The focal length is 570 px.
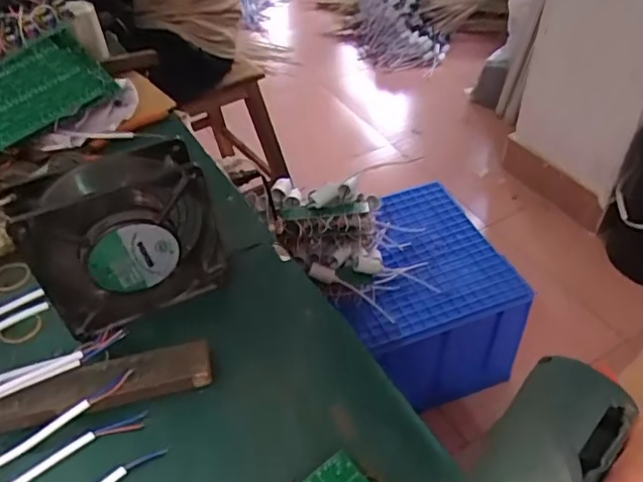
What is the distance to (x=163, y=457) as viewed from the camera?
1.188 ft

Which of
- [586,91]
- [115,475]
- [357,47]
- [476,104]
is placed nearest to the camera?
[115,475]

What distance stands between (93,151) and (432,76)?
1.889m

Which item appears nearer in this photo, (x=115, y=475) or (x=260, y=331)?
(x=115, y=475)

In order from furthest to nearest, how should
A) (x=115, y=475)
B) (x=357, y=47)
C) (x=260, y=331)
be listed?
1. (x=357, y=47)
2. (x=260, y=331)
3. (x=115, y=475)

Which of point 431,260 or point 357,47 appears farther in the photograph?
point 357,47

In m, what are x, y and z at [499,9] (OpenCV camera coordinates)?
(0.785, -1.014, 2.492)

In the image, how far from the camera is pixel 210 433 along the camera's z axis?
1.247 feet

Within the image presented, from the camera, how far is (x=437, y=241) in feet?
3.879

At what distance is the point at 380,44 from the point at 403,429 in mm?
2283

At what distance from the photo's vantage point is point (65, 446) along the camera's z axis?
36.5 centimetres

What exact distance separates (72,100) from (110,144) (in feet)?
0.172

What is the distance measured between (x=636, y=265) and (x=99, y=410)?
154.6cm

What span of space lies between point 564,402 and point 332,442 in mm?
193

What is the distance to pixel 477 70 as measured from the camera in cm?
243.1

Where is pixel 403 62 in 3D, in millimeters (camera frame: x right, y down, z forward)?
(344, -740, 2375)

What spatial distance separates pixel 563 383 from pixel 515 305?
88.2cm

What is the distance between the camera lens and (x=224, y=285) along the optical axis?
0.459 meters

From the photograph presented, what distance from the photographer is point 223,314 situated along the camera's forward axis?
0.448 metres

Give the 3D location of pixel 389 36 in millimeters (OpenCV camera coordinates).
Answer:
(289, -852, 2411)

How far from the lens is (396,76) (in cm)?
238.7

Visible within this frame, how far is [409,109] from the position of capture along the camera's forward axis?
2396 mm
